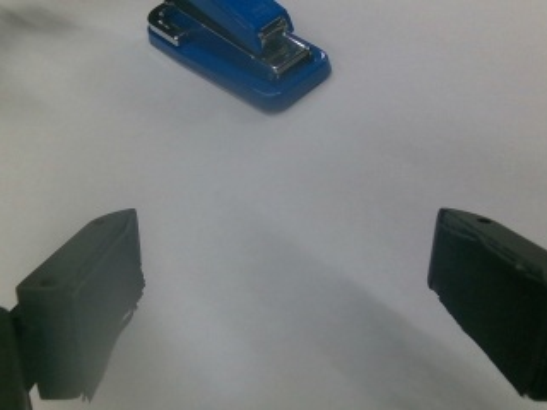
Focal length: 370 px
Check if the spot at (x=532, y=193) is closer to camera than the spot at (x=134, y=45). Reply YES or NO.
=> YES
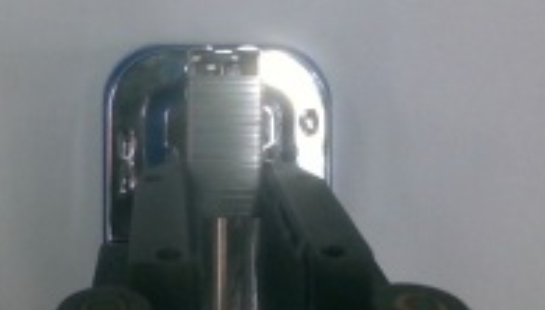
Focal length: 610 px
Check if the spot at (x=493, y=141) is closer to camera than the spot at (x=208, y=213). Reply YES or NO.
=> NO
